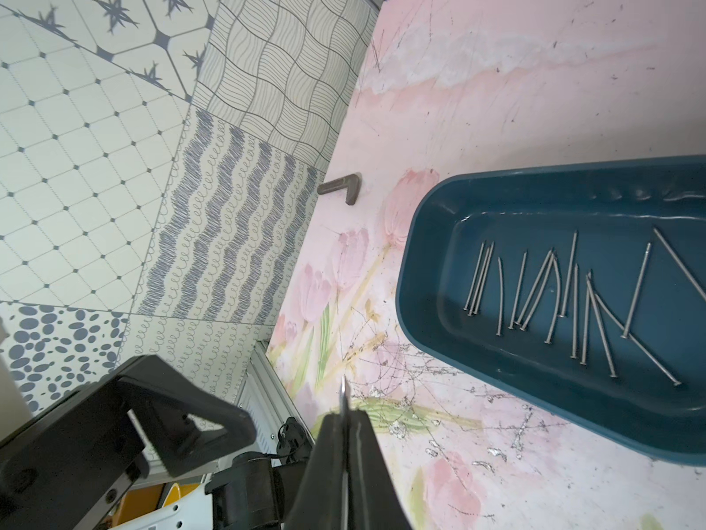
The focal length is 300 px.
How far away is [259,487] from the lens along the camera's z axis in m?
0.395

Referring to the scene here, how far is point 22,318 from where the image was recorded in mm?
430

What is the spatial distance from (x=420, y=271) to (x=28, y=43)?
54.8 cm

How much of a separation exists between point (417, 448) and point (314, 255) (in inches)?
13.52

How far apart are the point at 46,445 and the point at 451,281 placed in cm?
33.7

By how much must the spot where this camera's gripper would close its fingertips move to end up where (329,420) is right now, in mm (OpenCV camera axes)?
(-4, -6, -8)

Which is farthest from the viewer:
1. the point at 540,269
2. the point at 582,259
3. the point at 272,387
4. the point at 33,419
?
the point at 272,387

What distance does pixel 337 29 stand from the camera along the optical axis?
56.6cm

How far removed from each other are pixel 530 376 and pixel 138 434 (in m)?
0.290

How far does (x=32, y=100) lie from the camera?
1.196 feet

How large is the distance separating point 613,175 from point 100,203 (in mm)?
614

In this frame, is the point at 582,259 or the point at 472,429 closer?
the point at 582,259

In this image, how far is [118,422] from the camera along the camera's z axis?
157 millimetres

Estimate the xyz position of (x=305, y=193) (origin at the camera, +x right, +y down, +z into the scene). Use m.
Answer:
(-0.105, -0.145, 0.635)

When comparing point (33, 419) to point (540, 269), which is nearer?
point (33, 419)

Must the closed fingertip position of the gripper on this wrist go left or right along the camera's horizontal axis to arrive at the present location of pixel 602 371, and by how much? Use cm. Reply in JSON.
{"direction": "right", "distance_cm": 19.7}

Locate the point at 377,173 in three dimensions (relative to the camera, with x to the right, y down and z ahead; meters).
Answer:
(0.039, -0.139, 0.478)

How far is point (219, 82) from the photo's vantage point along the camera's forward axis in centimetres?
47.9

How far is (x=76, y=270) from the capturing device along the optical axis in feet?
1.469

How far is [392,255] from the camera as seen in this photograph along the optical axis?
16.81 inches

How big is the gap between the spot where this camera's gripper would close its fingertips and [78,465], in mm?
140

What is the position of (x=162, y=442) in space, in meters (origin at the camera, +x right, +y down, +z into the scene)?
(-0.107, 0.092, 0.164)

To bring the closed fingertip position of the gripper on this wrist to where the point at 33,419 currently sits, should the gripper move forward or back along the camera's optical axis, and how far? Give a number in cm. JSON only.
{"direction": "forward", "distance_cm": 4.3}

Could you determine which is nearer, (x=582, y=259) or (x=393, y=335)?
(x=582, y=259)

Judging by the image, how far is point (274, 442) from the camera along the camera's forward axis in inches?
21.96

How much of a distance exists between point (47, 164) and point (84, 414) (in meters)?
0.433

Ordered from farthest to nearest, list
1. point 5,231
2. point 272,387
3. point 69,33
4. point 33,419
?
1. point 272,387
2. point 5,231
3. point 69,33
4. point 33,419
